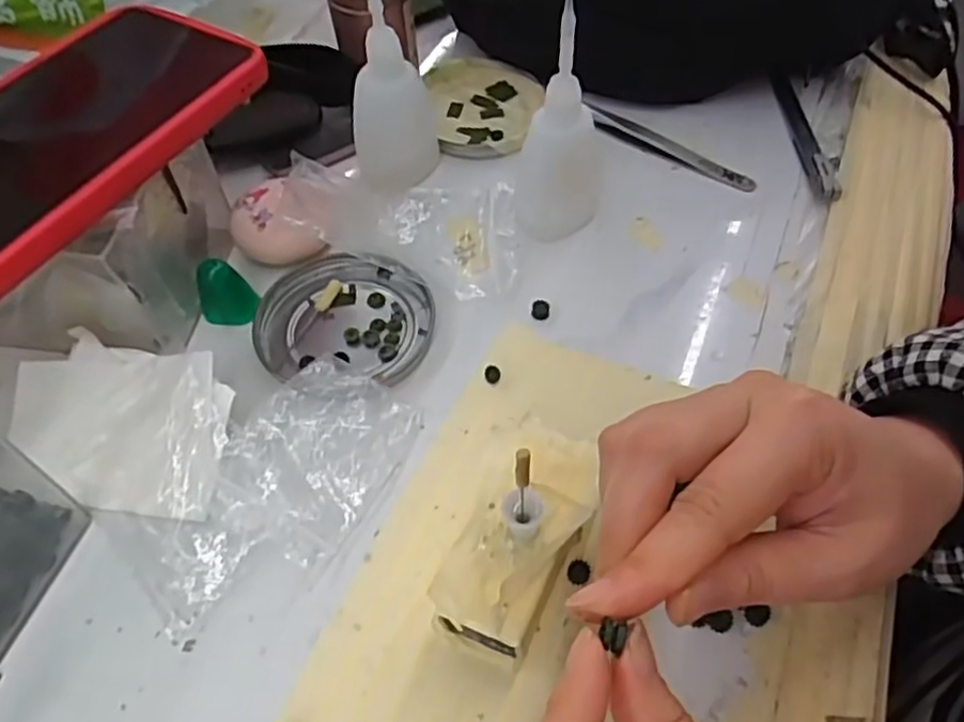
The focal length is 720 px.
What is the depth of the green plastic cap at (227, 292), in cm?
32.4
